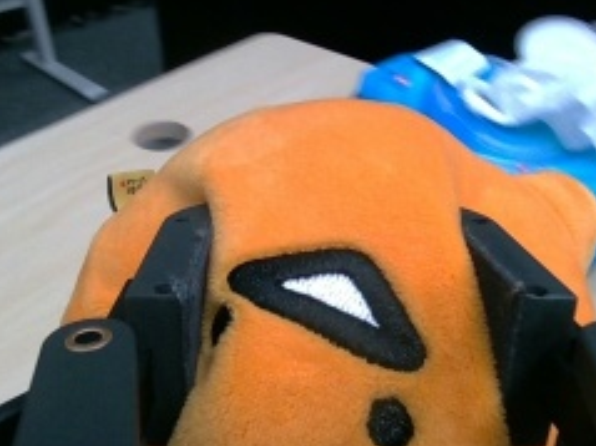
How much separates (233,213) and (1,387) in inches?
9.81

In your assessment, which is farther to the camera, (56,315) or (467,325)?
(56,315)

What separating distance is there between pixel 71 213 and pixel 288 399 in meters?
0.349

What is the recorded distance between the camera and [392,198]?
0.299 ft

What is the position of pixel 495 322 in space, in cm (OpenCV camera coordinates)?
(2.8, 1.4, 8.0)

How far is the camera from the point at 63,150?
0.440 meters

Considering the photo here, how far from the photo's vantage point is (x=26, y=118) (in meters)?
1.731

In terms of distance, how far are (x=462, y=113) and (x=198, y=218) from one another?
32.2 cm

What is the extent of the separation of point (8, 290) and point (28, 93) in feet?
5.855

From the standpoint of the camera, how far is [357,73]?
56.9 cm

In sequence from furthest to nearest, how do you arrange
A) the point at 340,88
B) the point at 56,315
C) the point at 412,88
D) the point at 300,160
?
the point at 340,88, the point at 412,88, the point at 56,315, the point at 300,160

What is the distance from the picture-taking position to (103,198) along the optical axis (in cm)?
39.6

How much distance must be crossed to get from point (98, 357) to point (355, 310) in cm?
3.7

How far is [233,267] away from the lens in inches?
3.35

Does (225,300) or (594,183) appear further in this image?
(594,183)

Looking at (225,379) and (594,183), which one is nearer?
(225,379)

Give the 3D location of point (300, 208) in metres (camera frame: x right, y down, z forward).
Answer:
(0.000, -0.003, 0.091)

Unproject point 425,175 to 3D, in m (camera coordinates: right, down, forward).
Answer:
(0.022, -0.008, 0.096)

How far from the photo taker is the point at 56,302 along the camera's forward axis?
1.048 ft

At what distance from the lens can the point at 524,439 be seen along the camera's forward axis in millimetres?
80

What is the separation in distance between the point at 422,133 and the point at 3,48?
2454 millimetres

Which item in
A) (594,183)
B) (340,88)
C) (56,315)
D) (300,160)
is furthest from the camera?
(340,88)

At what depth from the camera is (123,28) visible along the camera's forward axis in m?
2.344
